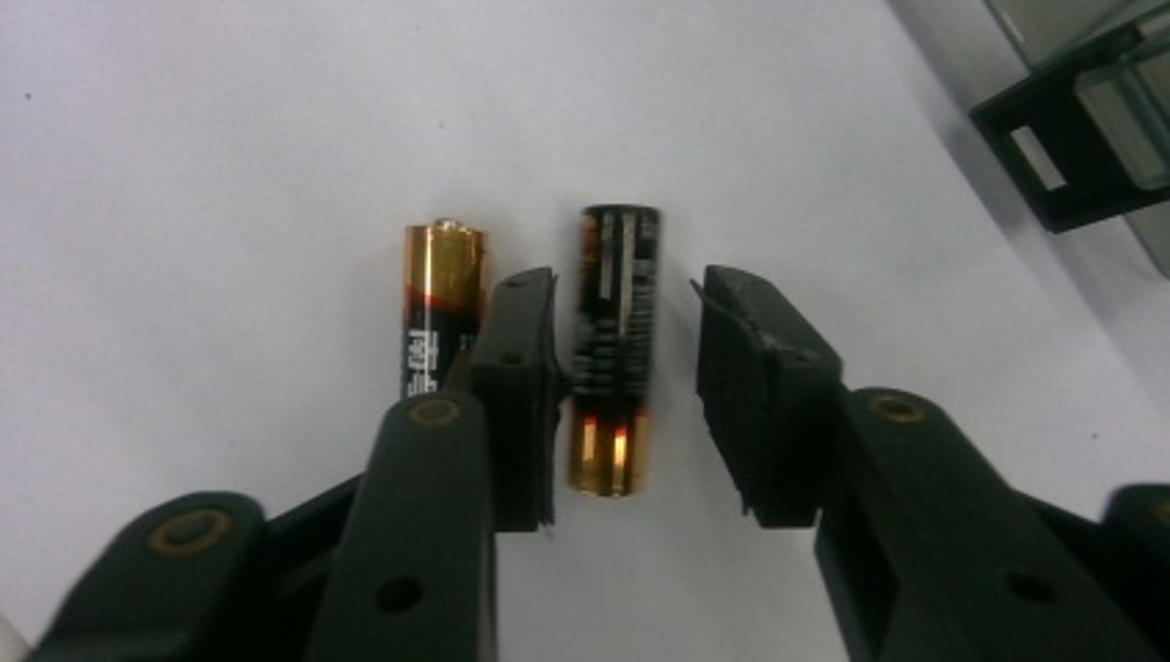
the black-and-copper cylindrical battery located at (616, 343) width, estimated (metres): 0.013
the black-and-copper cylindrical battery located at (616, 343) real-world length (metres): 0.049
